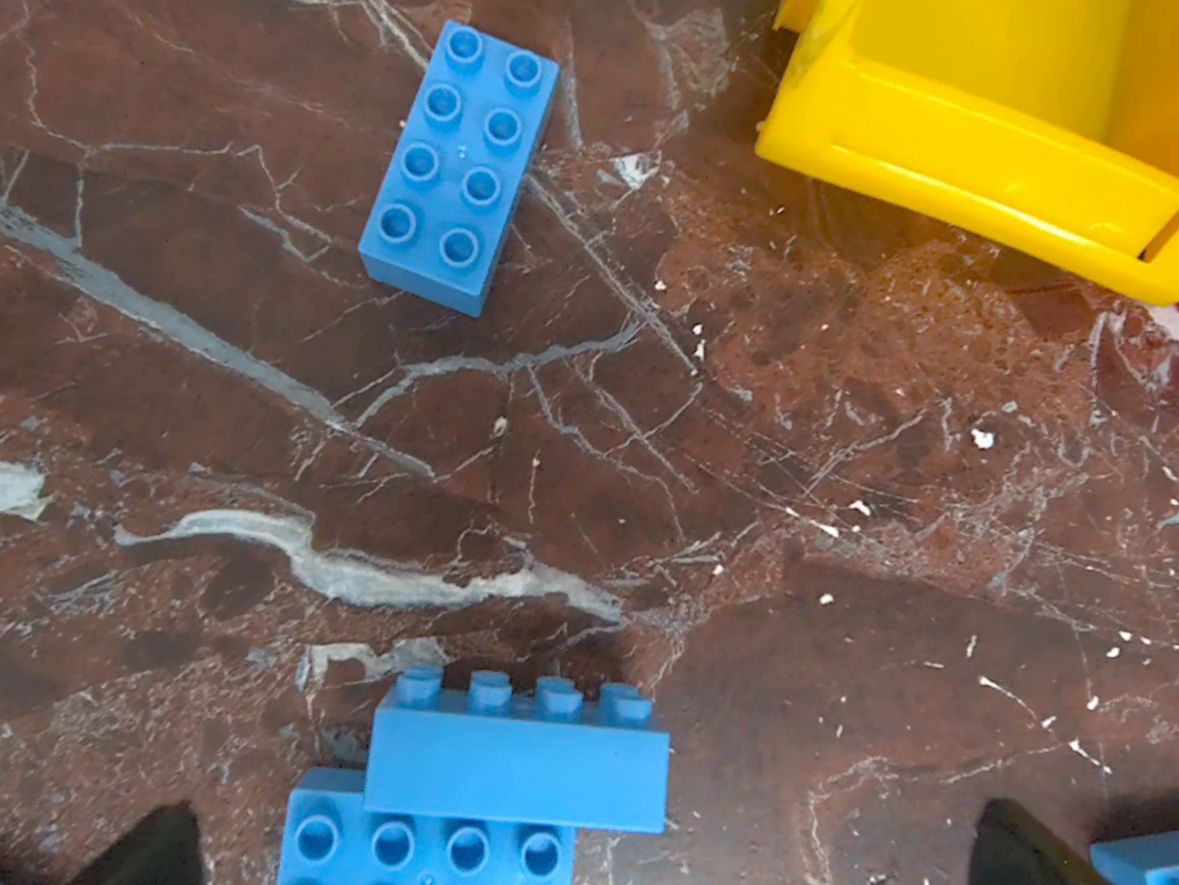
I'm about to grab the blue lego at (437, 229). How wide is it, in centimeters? about 3.1 cm
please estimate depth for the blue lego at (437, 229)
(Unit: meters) about 0.195 m
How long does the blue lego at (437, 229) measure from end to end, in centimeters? about 6.7 cm
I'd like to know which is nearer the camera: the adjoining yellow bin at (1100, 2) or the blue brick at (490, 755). the blue brick
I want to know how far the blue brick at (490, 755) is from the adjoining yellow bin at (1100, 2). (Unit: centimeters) about 27.9 cm
